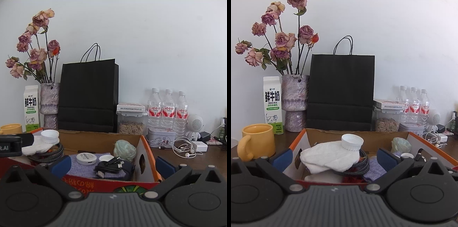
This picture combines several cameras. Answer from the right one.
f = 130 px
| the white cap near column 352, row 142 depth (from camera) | 23.0 centimetres |
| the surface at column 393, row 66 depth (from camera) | 58.6 centimetres |
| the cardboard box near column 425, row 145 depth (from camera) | 29.9 centimetres |
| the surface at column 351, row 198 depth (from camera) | 5.1 centimetres |
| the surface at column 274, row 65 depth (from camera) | 45.6 centimetres |
